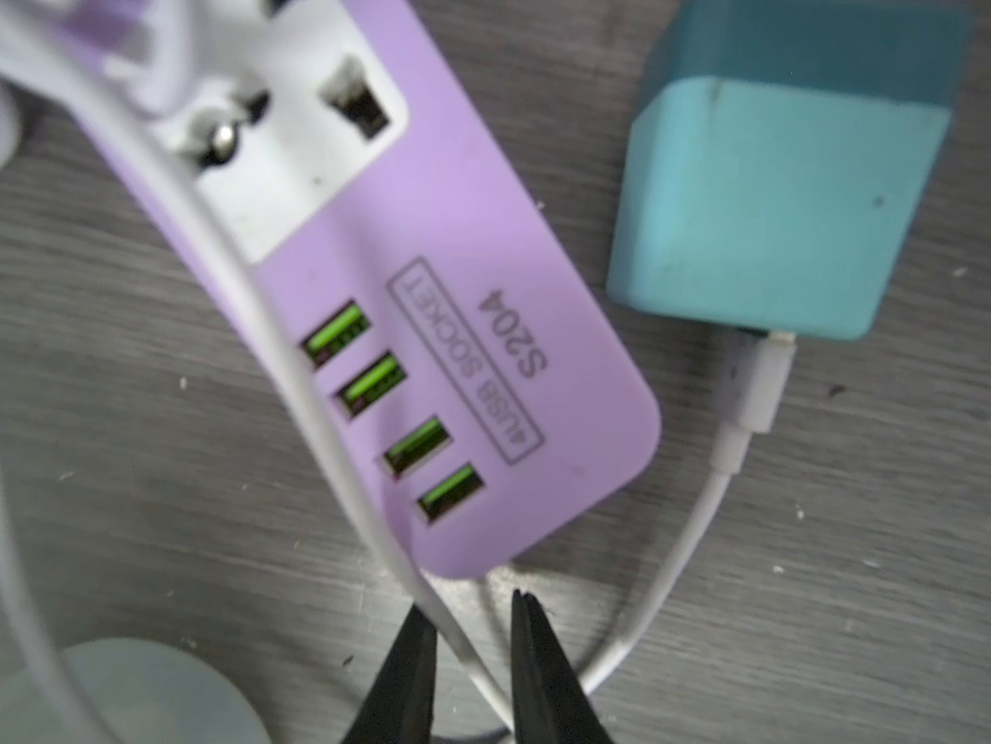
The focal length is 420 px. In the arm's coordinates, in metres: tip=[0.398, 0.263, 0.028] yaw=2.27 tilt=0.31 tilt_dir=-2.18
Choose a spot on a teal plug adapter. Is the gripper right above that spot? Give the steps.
Teal plug adapter: at (772, 212)
Going straight down, the gripper lands at: (488, 575)
Error right in the picture ≈ 0.045 m
Error up in the picture ≈ 0.078 m
Picture right, in the arm's axes = (cos(yaw), sin(yaw)) = (cos(2.27), sin(2.27)) = (-0.644, 0.765)
Picture up, in the arm's axes = (-sin(yaw), cos(yaw)) = (-0.765, -0.644)
Move = error right × picture right + error up × picture up = 0.045 × (-0.644, 0.765) + 0.078 × (-0.765, -0.644) = (-0.089, -0.016) m
Goal = tip + move = (0.398, 0.263) + (-0.089, -0.016) = (0.309, 0.247) m
Distance to move = √((-0.089)² + (-0.016)²) = 0.090 m
Lined up (within 0.02 m)? 0.090 ≥ 0.02, so no
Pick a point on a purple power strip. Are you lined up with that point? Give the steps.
Purple power strip: at (423, 323)
Going straight down, the gripper lands at: (488, 575)
Error right in the picture ≈ -0.008 m
Error up in the picture ≈ 0.062 m
Picture right, in the arm's axes = (cos(yaw), sin(yaw)) = (cos(2.27), sin(2.27)) = (-0.644, 0.765)
Picture up, in the arm's axes = (-sin(yaw), cos(yaw)) = (-0.765, -0.644)
Move = error right × picture right + error up × picture up = -0.008 × (-0.644, 0.765) + 0.062 × (-0.765, -0.644) = (-0.042, -0.046) m
Goal = tip + move = (0.398, 0.263) + (-0.042, -0.046) = (0.356, 0.217) m
Distance to move = √((-0.042)² + (-0.046)²) = 0.062 m
Lined up (within 0.02 m)? 0.062 ≥ 0.02, so no
